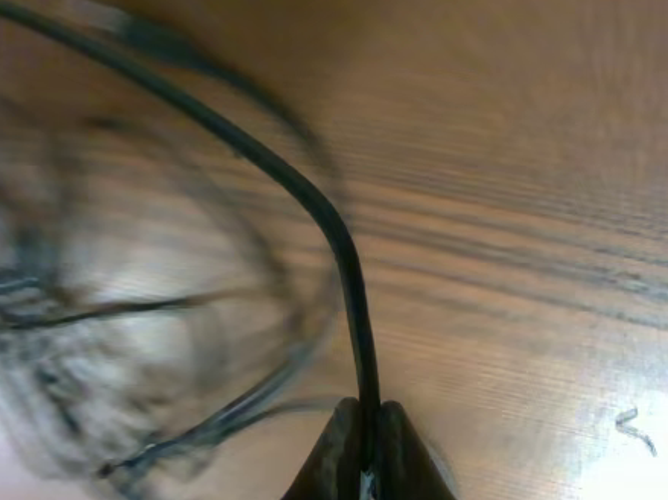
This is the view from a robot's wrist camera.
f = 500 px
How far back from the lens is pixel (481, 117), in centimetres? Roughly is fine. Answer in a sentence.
The camera sees pixel (481, 117) at a depth of 14 cm.
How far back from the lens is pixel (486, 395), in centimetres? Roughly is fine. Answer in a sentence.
The camera sees pixel (486, 395) at a depth of 17 cm.
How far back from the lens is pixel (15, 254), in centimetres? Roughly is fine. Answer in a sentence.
The camera sees pixel (15, 254) at a depth of 21 cm.
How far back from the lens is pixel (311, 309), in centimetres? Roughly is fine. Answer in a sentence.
The camera sees pixel (311, 309) at a depth of 18 cm.
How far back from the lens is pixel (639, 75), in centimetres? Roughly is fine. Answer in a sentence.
The camera sees pixel (639, 75) at a depth of 13 cm.
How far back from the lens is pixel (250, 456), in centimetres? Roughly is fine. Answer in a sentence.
The camera sees pixel (250, 456) at a depth of 21 cm.
